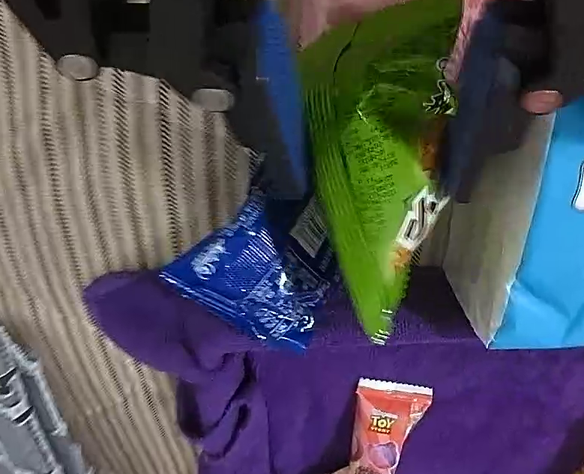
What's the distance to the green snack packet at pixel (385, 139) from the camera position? 104mm
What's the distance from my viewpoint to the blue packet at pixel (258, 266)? 139mm
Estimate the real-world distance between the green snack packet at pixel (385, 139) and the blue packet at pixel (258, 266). 56mm
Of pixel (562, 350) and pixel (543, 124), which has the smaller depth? pixel (543, 124)
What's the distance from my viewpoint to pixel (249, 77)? 80mm
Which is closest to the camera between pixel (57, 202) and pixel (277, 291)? pixel (277, 291)
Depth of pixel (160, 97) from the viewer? 148mm
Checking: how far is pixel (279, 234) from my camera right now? 143mm
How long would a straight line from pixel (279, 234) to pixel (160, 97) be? 63mm
